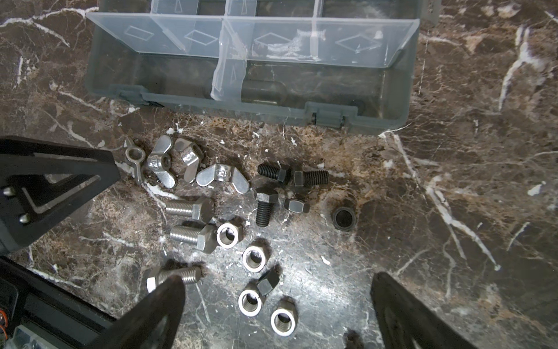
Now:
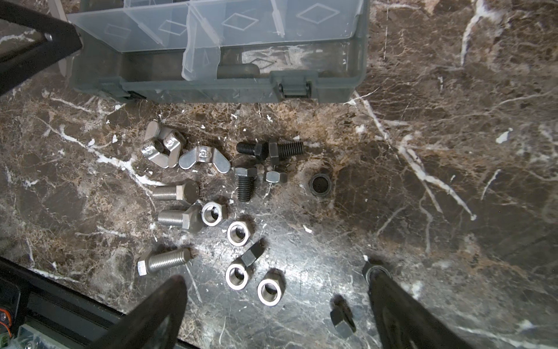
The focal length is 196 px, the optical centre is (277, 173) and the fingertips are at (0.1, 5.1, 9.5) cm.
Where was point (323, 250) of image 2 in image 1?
[340, 284]
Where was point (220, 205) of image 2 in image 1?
[237, 227]
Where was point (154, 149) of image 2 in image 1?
[170, 161]
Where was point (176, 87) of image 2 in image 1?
[201, 104]
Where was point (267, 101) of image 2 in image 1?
[292, 123]
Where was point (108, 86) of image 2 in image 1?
[127, 93]
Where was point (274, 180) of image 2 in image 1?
[297, 211]
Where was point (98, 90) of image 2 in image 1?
[115, 96]
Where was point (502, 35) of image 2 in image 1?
[544, 84]
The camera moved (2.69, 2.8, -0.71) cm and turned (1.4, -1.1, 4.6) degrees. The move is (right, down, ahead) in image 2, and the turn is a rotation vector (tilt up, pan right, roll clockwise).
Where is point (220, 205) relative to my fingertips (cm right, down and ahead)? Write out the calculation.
Same point in image 1: (237, 227)
Lens distortion: small
Corrected for the turn = (237, 227) rotated by (-1.4, 1.1, -4.6) degrees = (245, 235)
Disparity in y = 235 - 205 = 30 px
Pixels from centre = 235 - 173 = 62 px
Depth = (focal length * move down - pixels from centre * move ahead) / disparity = (196 * 2.8 - 62 * (-0.71)) / 30 = (548.8 - (-44.02)) / 30 = 592.82 / 30 = 19.8 cm
Right of the camera ~ -5.8 cm
Down from the camera ~ 3.0 cm
From the fingertips = (right, down, depth) - fingertips = (-5.8, 3.0, 19.8) - (0.1, 5.1, 9.5) = (-5.9, -2.1, 10.3) cm
Would closing now pinch that exact spot? no
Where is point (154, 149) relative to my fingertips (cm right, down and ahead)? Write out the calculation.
Same point in image 1: (170, 161)
Lens distortion: small
Corrected for the turn = (170, 161) rotated by (-1.4, 1.1, -4.6) degrees = (174, 174)
Disparity in y = 174 - 149 = 25 px
Pixels from centre = 174 - 173 = 1 px
Depth = (focal length * move down - pixels from centre * move ahead) / disparity = (196 * 2.8 - 1 * (-0.71)) / 25 = (548.8 - (-0.71)) / 25 = 549.51 / 25 = 22.0 cm
Right of the camera ~ -13.8 cm
Down from the camera ~ -2.5 cm
From the fingertips = (right, down, depth) - fingertips = (-13.8, -2.5, 22.0) - (0.1, 5.1, 9.5) = (-13.9, -7.6, 12.5) cm
Would closing now pinch that exact spot? no
